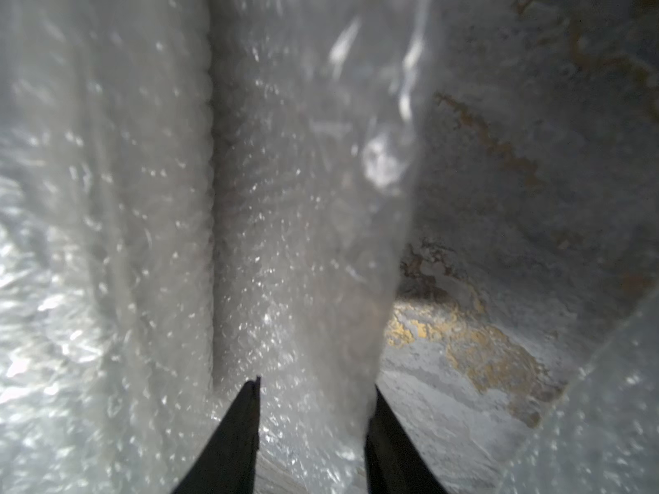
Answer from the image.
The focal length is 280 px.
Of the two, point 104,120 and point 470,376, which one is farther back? The more distant is point 470,376.
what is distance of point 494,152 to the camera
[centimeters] Around 9.3 cm.
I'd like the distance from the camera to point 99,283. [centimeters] 6.5 cm from the camera.
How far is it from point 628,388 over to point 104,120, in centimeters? Just about 17.5 cm.
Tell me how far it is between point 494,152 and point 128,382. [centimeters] approx 13.5 cm
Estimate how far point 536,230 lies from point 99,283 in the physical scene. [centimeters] roughly 13.1 cm
